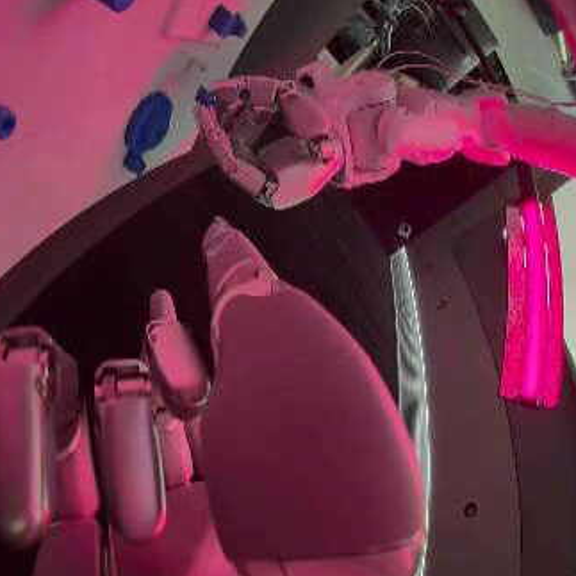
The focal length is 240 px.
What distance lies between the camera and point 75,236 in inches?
8.74

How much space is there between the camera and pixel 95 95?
125mm

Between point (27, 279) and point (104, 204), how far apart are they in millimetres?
127

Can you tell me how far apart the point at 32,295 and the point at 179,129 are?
0.858ft

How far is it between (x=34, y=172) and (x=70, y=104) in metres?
0.05

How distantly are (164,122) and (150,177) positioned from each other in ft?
0.45

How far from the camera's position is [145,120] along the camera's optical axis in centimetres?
19.3

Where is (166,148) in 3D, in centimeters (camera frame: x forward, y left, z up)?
(29.5, 16.1, 16.6)

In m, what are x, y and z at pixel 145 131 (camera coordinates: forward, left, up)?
(0.201, 0.136, 0.137)

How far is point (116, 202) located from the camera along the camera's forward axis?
0.902 ft

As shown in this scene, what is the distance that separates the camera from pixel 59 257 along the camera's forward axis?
0.677ft

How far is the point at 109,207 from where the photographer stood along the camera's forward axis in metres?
0.27

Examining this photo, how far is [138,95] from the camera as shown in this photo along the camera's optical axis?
17.1cm

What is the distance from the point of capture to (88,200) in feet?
0.63

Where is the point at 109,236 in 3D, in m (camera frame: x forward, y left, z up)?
(0.299, 0.266, 0.075)

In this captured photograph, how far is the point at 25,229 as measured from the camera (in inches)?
4.75

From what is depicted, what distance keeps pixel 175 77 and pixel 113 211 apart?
0.18 meters
